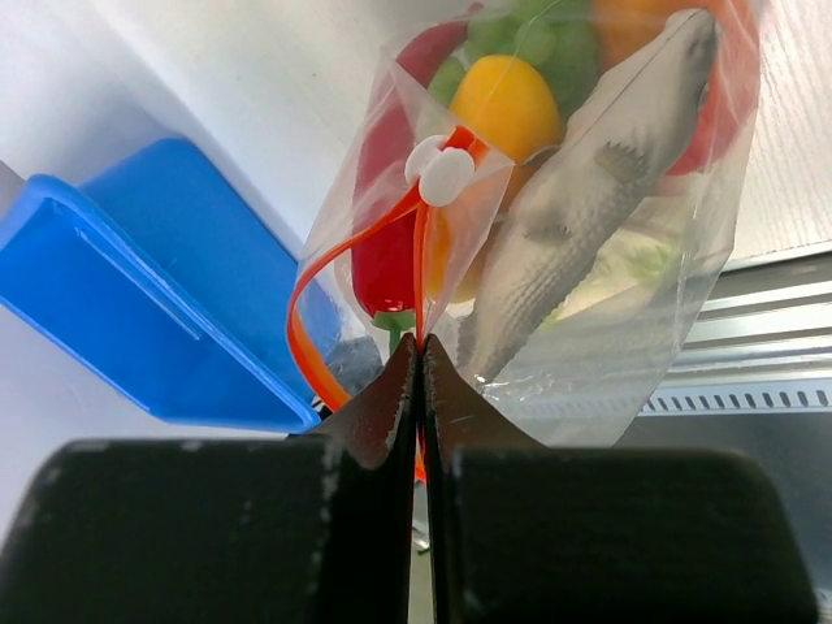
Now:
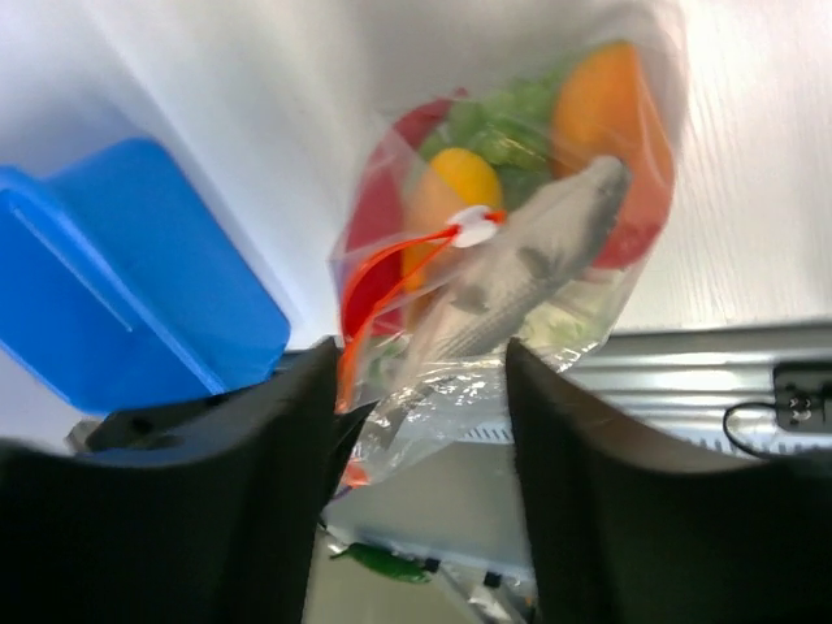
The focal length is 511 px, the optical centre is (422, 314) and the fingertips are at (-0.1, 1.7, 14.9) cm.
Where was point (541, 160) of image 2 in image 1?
[586, 53]
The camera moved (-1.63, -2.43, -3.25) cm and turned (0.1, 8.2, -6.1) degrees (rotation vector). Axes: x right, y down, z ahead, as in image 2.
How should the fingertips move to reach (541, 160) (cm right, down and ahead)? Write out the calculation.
Same point in image 1: (586, 53)
Lens distortion: small
With the camera's turn undone = (586, 53) rotated by (-0.1, -8.2, 6.1) degrees = (534, 78)
Parallax in y = 78 - 160 = -82 px
Pixels from centre = 78 - 314 = -236 px
Depth = (focal length * move down - pixels from centre * move ahead) / parallax = (511 * (-2.43) - (-236) * (-3.25)) / (-82) = (-1241.73 - 767) / (-82) = -2008.73 / (-82) = 24.5 cm
Right of the camera = (x - centre x) * depth / focal length = (541 - 422) * 24.5 / 511 = 5.7 cm
Down from the camera = (y - centre y) * depth / focal length = (160 - 314) * 24.5 / 511 = -7.4 cm
From the fingertips = (right, down, depth) - fingertips = (5.7, -7.4, 24.5) - (-0.1, 1.7, 14.9) = (5.8, -9.1, 9.6) cm
Would the fingertips close on that exact spot? no
